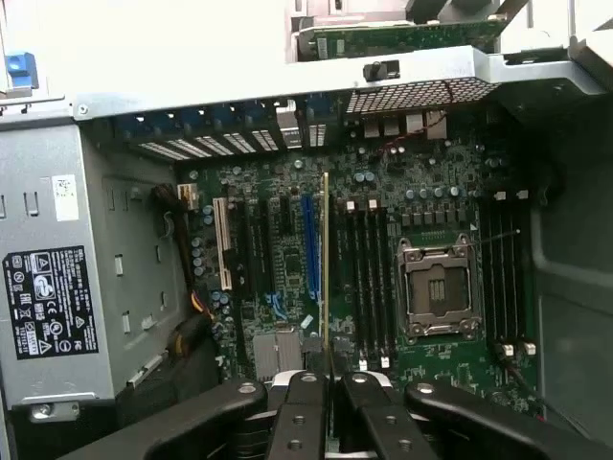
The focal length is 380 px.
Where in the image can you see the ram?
(326, 267)

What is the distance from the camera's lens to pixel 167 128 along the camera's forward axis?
9.76 inches

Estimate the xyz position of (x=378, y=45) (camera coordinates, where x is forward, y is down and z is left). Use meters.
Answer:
(0.307, -0.155, -0.060)

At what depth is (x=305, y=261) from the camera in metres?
0.36

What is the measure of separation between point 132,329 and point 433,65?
249 mm

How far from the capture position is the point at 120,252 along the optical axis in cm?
24.9

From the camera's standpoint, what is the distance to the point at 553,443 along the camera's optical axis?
0.08 meters

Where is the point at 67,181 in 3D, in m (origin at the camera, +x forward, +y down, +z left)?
(0.216, -0.031, 0.138)

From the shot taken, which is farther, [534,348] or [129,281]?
[534,348]

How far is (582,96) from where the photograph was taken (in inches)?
8.74

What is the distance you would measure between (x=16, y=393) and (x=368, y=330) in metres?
0.27

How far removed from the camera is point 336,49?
314 mm

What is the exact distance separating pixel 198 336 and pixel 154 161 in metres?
0.16

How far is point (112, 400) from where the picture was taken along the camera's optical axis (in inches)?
8.82

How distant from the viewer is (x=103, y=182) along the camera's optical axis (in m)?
0.24

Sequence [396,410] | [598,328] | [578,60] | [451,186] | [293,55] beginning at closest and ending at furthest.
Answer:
1. [396,410]
2. [578,60]
3. [598,328]
4. [293,55]
5. [451,186]

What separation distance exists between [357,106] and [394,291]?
0.17 m

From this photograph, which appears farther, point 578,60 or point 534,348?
point 534,348
